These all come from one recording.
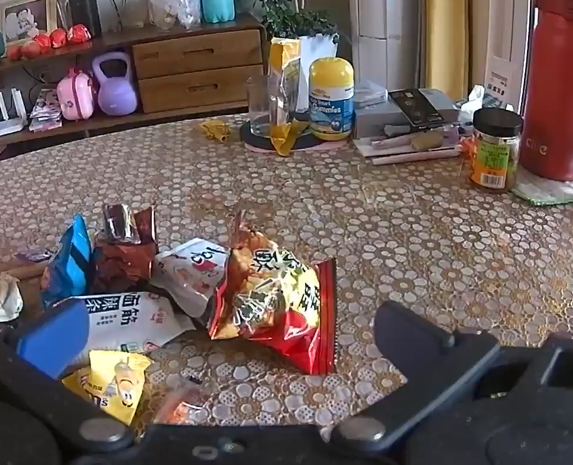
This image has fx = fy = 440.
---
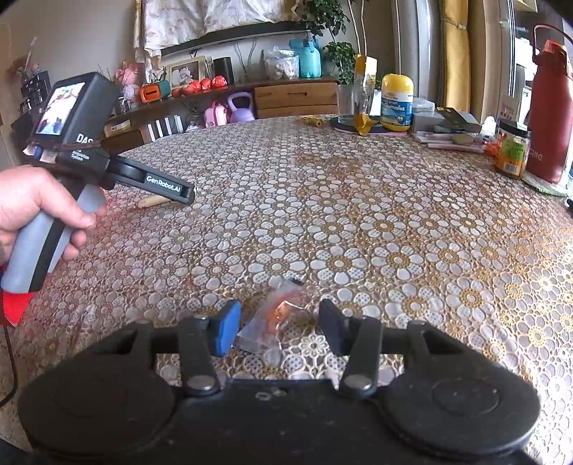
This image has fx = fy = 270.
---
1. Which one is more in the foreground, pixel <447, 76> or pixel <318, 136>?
Pixel <318, 136>.
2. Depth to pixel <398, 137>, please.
Pixel <398, 137> sits about 42.1 centimeters away.
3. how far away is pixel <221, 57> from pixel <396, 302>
My estimate is 197.7 centimeters.
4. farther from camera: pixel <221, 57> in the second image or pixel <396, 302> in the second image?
pixel <221, 57> in the second image
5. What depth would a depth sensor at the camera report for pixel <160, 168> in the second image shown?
Close to 41.0 centimeters.
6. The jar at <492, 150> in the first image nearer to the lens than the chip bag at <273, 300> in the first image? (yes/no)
No.
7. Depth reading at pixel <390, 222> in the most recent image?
It's 23.5 centimeters away.
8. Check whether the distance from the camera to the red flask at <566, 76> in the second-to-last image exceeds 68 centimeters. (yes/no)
No.
